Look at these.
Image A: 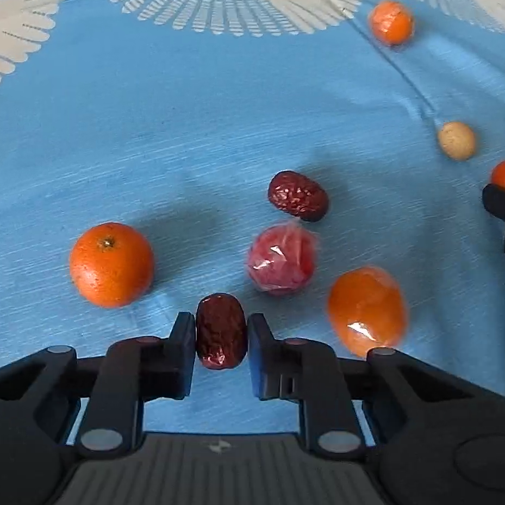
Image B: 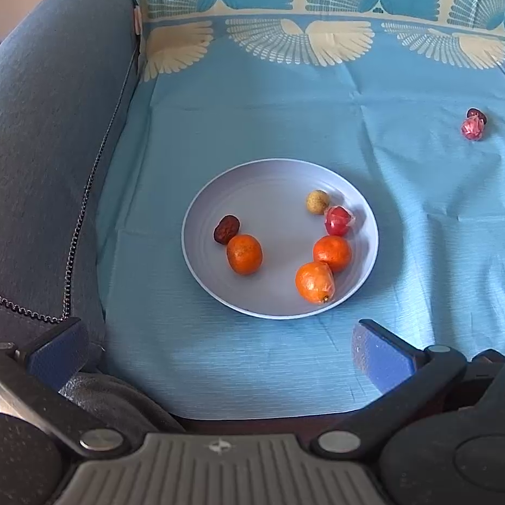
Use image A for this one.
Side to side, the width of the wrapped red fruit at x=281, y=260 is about 3.0 cm.
